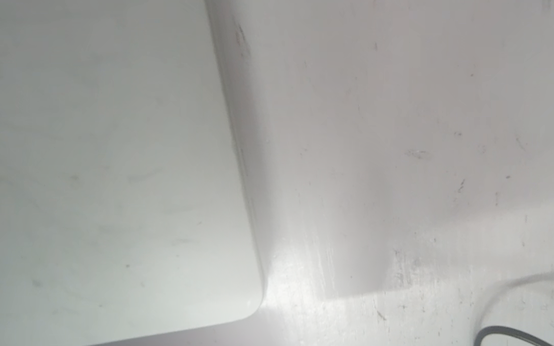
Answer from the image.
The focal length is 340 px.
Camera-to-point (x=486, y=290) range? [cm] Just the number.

13.0

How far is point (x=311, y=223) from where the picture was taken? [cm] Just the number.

12.8

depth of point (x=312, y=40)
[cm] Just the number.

11.3

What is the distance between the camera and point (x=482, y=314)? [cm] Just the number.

13.3

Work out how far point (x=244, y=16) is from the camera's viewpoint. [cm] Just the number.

11.3

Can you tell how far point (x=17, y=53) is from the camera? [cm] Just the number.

11.2

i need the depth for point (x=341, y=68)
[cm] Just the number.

11.4

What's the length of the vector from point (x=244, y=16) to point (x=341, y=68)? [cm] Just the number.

3.4

